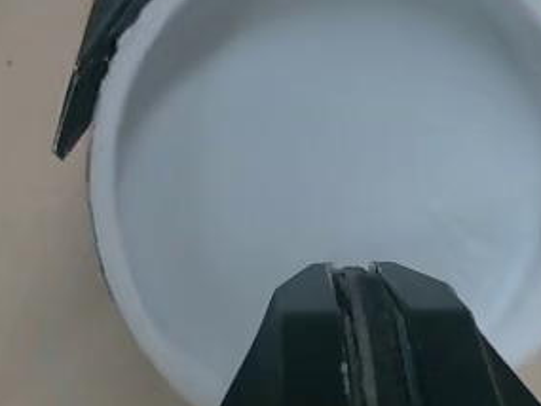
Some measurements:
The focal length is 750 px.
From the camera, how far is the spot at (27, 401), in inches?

Roughly 8.4 in.

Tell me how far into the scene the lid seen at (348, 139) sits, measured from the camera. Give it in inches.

It's about 4.5 in away.

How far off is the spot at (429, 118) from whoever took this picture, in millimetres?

Its depth is about 116 mm.

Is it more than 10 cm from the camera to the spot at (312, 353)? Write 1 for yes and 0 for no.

0

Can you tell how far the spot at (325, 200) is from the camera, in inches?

Looks like 4.4 in.

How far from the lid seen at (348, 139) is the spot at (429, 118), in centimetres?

Somewhere around 1.4 cm.

